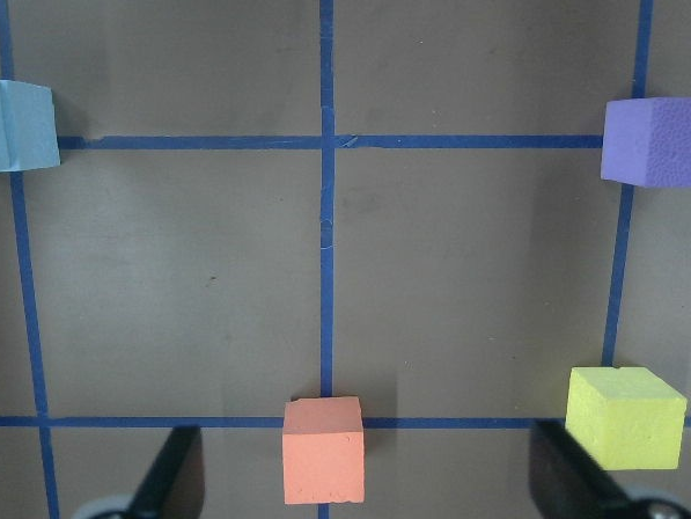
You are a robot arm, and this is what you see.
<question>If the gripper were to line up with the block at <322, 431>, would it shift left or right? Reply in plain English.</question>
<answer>Left.</answer>
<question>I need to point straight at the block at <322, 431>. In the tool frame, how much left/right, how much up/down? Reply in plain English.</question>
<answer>Move the gripper 1.4 cm left and 10.8 cm down.</answer>
